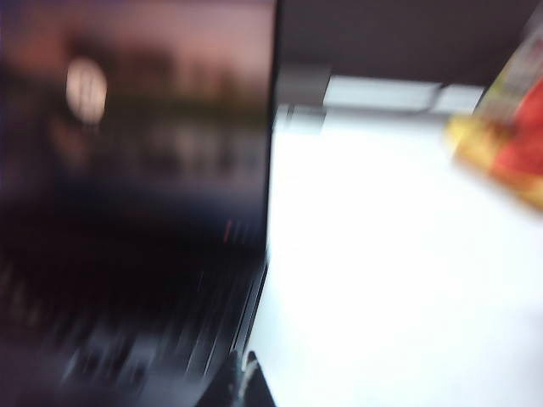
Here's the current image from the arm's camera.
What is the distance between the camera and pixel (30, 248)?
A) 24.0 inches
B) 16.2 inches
B
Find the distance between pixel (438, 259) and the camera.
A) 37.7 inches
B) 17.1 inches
B
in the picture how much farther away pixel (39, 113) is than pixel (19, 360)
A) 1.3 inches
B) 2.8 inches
B
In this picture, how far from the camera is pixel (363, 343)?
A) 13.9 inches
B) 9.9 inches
A
